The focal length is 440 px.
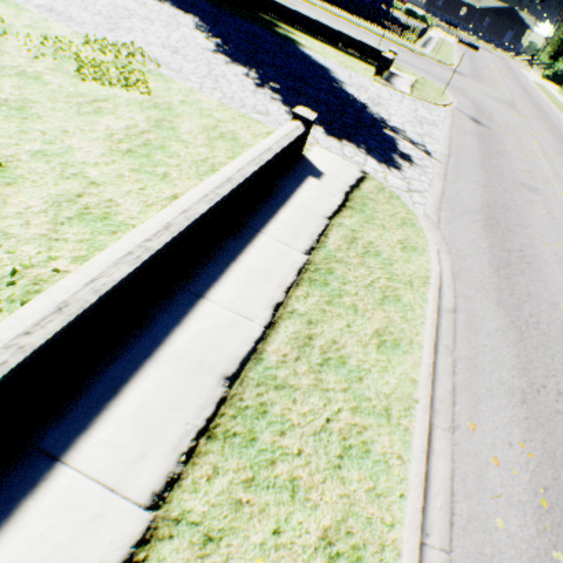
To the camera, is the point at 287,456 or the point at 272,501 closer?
the point at 272,501

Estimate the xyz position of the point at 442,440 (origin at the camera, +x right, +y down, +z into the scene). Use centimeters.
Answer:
(183, 177, 498)

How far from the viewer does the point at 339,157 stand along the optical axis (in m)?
9.97

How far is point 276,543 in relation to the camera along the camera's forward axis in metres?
3.58

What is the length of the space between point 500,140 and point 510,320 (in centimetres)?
1324

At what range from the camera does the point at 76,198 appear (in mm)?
6034

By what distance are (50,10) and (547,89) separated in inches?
1905

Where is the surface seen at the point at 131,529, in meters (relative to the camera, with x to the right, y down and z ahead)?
(-1.06, 1.76, 3.37)

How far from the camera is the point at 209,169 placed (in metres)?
7.78

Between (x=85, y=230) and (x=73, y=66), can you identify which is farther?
(x=73, y=66)

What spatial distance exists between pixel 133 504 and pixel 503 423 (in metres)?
4.34

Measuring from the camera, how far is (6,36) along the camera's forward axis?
9153 millimetres

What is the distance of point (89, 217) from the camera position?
5.84m

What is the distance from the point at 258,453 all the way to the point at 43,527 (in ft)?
5.42

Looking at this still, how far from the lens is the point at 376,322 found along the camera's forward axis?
5.96 meters

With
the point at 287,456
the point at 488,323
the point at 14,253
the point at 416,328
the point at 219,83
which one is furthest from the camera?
the point at 219,83

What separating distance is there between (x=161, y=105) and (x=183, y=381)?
22.5 feet

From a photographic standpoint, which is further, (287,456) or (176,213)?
(176,213)

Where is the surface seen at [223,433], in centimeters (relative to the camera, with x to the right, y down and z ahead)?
(-51, 135, 411)

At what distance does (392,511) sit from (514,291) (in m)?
5.61

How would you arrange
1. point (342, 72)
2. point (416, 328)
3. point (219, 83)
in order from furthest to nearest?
point (342, 72) → point (219, 83) → point (416, 328)

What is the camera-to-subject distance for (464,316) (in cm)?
695

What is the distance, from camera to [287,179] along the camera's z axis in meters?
8.26
